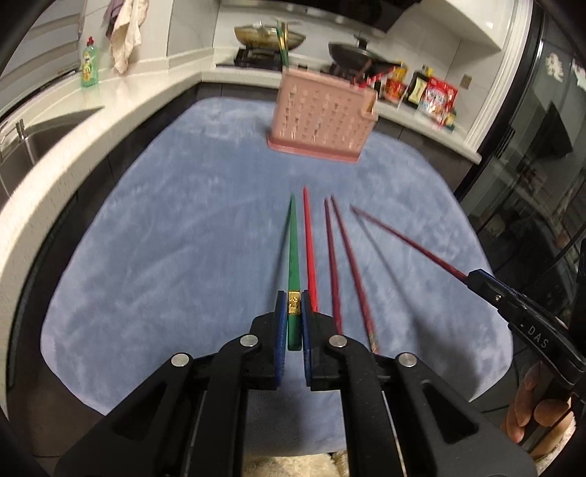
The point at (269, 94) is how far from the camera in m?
0.664 meters
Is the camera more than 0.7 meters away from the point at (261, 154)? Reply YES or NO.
NO
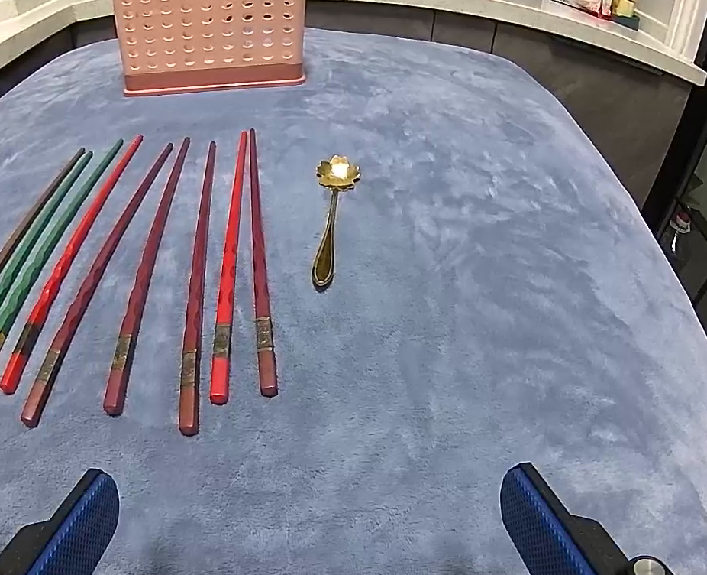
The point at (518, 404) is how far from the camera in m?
0.204 meters
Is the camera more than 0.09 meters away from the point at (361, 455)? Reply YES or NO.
YES
